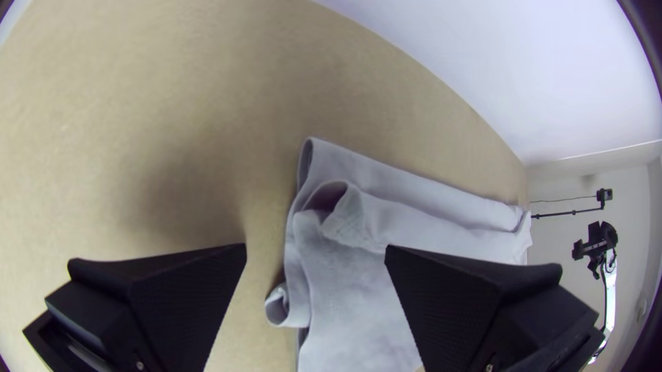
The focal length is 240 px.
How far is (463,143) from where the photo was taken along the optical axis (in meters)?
0.27

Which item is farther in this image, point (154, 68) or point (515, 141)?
point (515, 141)

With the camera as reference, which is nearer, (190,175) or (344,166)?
(190,175)

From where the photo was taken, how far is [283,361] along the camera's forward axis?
0.12 meters

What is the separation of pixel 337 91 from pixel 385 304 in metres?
0.15

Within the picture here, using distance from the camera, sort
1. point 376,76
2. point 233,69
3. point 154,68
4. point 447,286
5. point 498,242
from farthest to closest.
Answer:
point 498,242
point 376,76
point 233,69
point 154,68
point 447,286

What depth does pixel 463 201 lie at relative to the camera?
21.7 centimetres

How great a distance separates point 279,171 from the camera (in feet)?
0.43

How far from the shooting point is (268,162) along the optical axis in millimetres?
128

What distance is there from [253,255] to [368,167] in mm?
87

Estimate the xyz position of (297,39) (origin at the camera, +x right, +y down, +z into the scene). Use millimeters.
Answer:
(-13, -106, 145)

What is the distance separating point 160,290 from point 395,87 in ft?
0.73

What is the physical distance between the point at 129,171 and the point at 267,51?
0.357 ft

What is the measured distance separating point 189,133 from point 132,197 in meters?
0.04

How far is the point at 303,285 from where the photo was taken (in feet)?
0.36

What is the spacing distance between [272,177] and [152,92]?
0.271 ft

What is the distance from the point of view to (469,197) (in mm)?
225

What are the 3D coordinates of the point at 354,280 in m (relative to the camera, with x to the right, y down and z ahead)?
(0.022, 0.052, 0.127)

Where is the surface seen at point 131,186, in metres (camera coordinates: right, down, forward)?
(-0.088, -0.001, 0.088)

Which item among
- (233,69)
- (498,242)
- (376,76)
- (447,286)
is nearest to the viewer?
(447,286)

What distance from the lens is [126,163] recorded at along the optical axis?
0.09 m

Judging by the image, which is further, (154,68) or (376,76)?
(376,76)

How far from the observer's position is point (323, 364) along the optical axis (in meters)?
0.12
